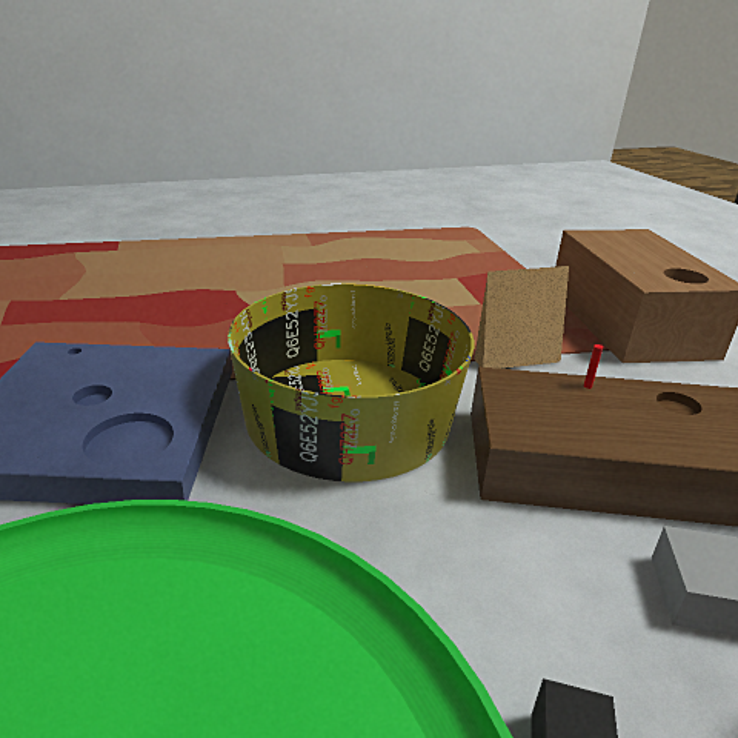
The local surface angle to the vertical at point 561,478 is 0°.
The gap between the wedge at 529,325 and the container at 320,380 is 4.5 cm.
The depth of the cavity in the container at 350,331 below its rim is 5.2 cm.
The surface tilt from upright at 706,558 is 90°.
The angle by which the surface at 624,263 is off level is 0°.
